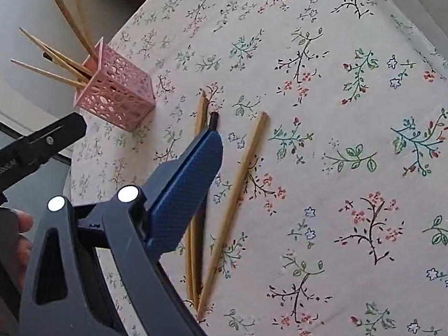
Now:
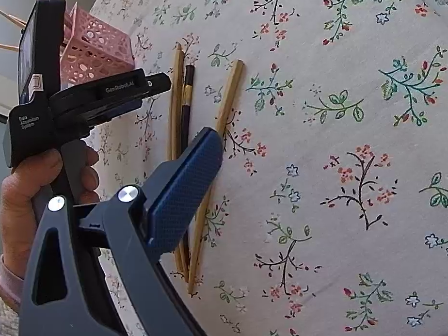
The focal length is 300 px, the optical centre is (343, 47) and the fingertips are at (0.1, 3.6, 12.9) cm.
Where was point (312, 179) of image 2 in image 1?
[327, 220]
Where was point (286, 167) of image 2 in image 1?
[304, 209]
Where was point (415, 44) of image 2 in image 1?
[423, 106]
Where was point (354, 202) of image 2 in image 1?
[364, 241]
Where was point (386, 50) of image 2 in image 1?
[398, 110]
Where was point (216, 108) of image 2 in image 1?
[239, 153]
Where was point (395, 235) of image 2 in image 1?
[400, 269]
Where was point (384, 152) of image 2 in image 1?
[393, 198]
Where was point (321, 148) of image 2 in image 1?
[337, 193]
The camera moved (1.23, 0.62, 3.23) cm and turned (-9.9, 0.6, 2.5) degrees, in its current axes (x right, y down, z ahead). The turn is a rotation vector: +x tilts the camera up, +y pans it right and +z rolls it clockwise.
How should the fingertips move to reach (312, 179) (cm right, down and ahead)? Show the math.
Match in image 1: (327, 220)
Lens distortion: too large to triangulate
Estimated depth ≈ 19.3 cm
Right of the camera ≈ -2.1 cm
Down from the camera ≈ 9.1 cm
Offset = (right, down, depth) - fingertips = (-2.1, 9.1, 19.3) - (0.1, 3.6, 12.9) = (-2.2, 5.5, 6.4) cm
Is that point where the fingertips would close? no
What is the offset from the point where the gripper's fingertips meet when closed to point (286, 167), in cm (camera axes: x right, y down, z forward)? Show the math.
Match in image 1: (304, 209)
Lens distortion: noticeable, but triangulation still works here
Without the rotation = (304, 209) rotated by (9.9, -0.6, -2.5) degrees = (309, 149)
Parallax in x = 309 - 286 = 23 px
Pixels from centre = 309 - 343 = -34 px
Depth = (focal length × move right - pixels from centre × move ahead) / parallax = (300 × 1.23 - (-34) × 3.23) / 23 = (369 - (-109.82)) / 23 = 478.82 / 23 = 20.8 cm
Right of the camera ≈ -4.2 cm
Down from the camera ≈ 8.9 cm
Offset = (right, down, depth) - fingertips = (-4.2, 8.9, 20.8) - (0.1, 3.6, 12.9) = (-4.3, 5.3, 7.9) cm
Is that point where the fingertips would close? no
